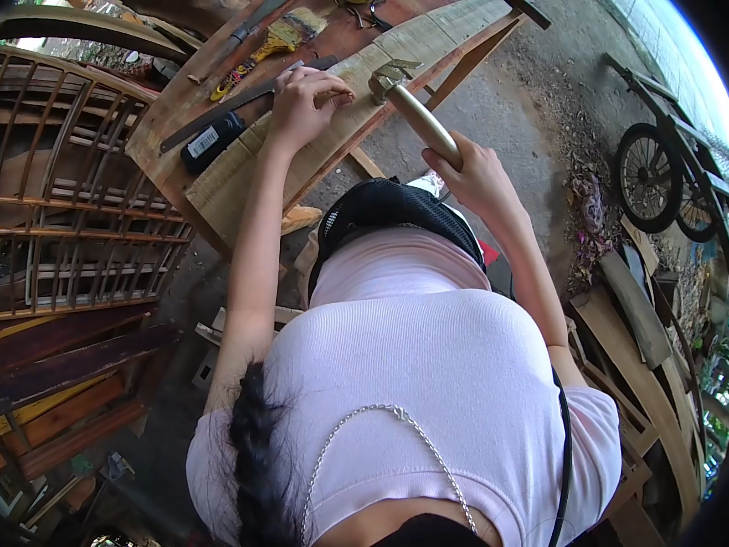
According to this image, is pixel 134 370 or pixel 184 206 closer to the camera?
pixel 184 206

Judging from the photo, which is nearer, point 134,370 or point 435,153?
point 435,153

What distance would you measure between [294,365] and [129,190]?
42.32 inches

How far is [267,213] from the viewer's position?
0.312 metres

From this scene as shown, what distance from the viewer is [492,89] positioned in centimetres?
110.5

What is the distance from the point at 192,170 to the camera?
32.3cm

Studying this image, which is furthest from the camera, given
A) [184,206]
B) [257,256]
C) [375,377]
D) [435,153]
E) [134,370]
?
[134,370]

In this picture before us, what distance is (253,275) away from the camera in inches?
12.70

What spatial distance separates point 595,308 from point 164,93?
206.0 cm

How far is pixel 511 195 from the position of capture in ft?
0.846

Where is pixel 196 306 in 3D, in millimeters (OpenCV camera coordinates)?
(-902, 177, 1300)

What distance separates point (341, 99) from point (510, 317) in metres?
0.302

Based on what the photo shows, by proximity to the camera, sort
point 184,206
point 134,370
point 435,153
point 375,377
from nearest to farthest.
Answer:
point 375,377
point 435,153
point 184,206
point 134,370

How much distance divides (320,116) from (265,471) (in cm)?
34.1

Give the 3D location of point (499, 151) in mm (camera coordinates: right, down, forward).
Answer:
(683, -602, 1178)

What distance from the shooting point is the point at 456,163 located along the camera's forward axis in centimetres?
28.0

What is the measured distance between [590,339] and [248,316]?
1.737 metres

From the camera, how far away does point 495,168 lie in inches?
10.30

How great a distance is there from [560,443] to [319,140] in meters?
0.394

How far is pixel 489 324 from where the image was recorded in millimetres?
176

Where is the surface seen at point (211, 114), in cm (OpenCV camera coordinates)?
(-22.3, -24.1, 32.1)

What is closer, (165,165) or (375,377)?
(375,377)

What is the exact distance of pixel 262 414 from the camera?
0.520 feet
